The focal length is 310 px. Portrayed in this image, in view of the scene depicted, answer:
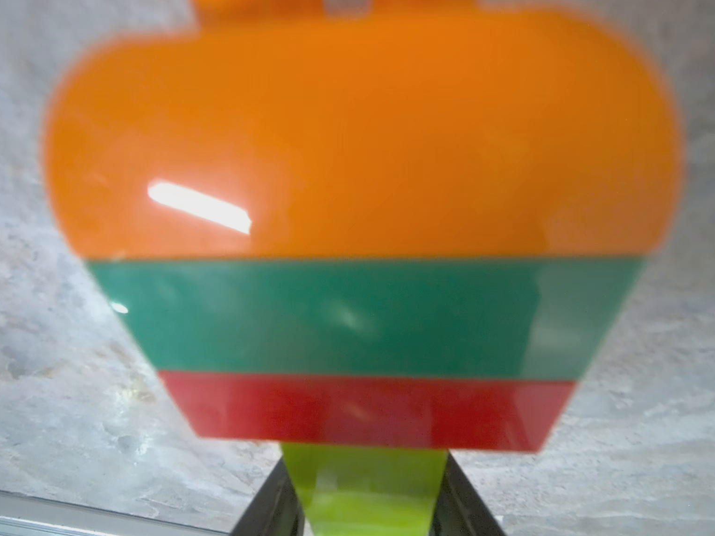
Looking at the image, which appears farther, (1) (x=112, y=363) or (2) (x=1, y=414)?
(2) (x=1, y=414)

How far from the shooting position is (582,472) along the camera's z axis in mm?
124

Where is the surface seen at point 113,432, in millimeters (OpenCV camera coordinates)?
(-108, 68, 138)

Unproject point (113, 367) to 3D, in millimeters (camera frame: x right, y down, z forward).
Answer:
(-86, 33, 111)

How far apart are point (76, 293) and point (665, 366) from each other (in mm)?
172

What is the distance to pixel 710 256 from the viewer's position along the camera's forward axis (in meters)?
0.068

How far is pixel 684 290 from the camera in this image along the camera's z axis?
0.242 ft

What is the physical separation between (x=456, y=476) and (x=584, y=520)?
5.30 inches

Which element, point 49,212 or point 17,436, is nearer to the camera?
point 49,212

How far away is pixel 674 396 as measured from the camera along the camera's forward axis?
0.094 meters

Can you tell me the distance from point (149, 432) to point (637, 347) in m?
0.182

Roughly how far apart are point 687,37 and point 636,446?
0.405 feet

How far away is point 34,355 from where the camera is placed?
112 millimetres

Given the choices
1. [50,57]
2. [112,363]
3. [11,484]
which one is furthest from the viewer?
[11,484]

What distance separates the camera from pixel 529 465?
12.4 centimetres

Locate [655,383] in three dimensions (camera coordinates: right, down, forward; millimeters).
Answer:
(90, 33, 92)

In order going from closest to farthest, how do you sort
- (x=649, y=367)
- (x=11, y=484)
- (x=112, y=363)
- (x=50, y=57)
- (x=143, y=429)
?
(x=50, y=57) < (x=649, y=367) < (x=112, y=363) < (x=143, y=429) < (x=11, y=484)

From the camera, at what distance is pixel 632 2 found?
0.164 feet

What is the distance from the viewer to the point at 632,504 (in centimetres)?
13.6

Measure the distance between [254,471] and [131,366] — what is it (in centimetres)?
7.6

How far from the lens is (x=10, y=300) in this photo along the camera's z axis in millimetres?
97

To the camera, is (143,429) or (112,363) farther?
(143,429)

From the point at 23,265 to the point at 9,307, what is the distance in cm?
2.2
